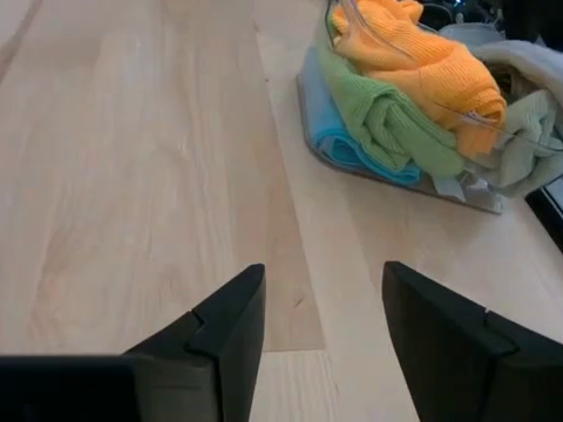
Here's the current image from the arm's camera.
1. How distant is the blue towel @ (338, 148) from the gripper fingertips?
20.3 cm
2. how far from the cloth @ (400, 138) are the gripper tips right now
20.4 cm
